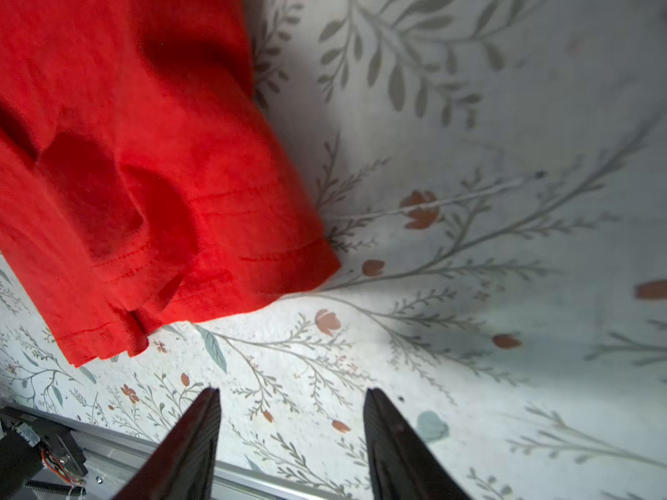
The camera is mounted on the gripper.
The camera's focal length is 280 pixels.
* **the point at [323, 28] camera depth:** 0.081 meters
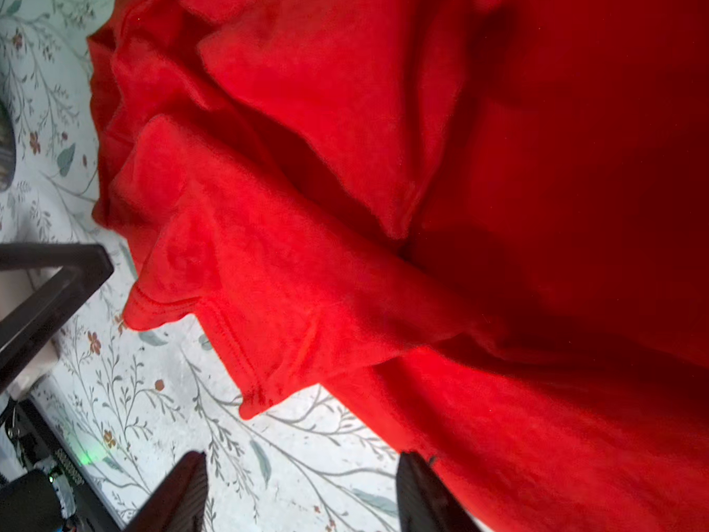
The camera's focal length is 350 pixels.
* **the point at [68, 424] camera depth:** 0.294 meters
